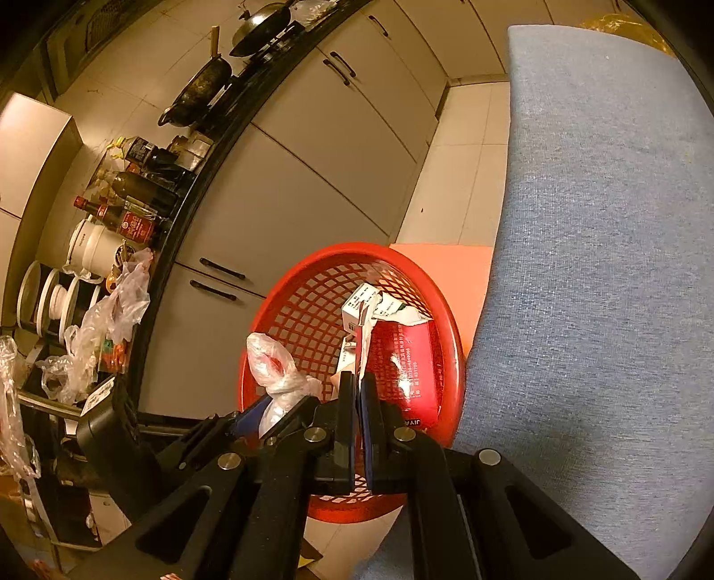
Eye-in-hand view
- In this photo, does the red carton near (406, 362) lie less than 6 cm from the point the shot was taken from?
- No
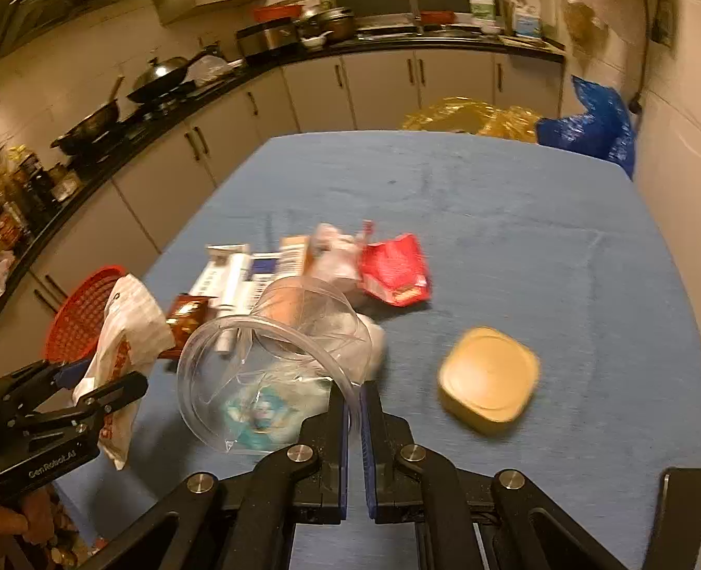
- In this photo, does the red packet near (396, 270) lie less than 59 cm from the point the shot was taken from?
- Yes
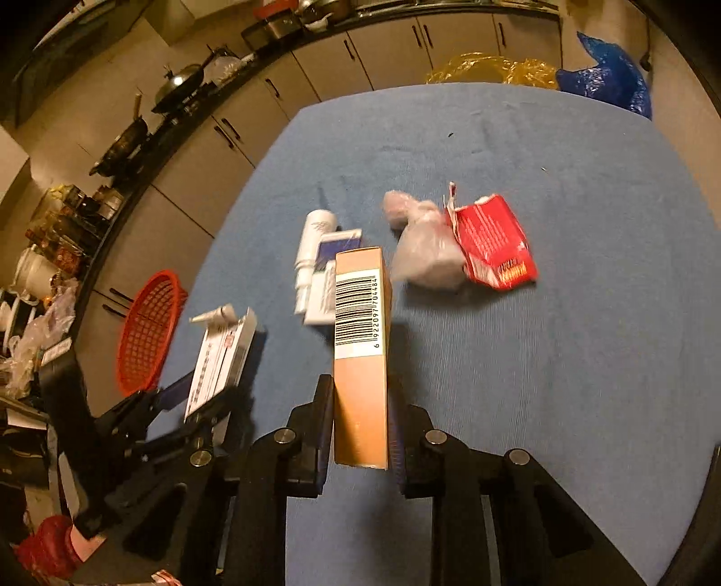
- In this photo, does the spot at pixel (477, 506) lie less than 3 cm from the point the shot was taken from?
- No
